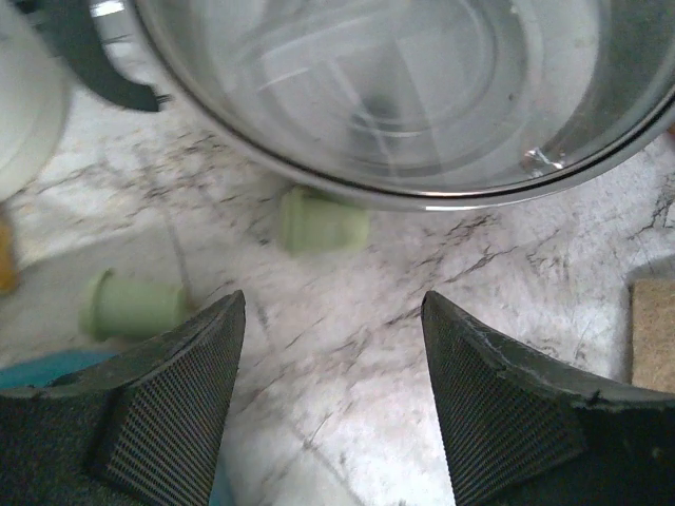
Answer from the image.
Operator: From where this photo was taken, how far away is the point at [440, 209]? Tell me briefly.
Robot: Close to 154 mm.
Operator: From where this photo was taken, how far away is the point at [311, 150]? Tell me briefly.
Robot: Close to 240 mm.
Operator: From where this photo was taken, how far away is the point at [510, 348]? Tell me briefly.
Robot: Close to 93 mm.
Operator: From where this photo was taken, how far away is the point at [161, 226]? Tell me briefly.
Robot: Close to 233 mm.
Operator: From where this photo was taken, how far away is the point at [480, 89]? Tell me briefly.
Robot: Close to 255 mm.
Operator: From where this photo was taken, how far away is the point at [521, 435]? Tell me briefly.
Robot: Close to 69 mm.
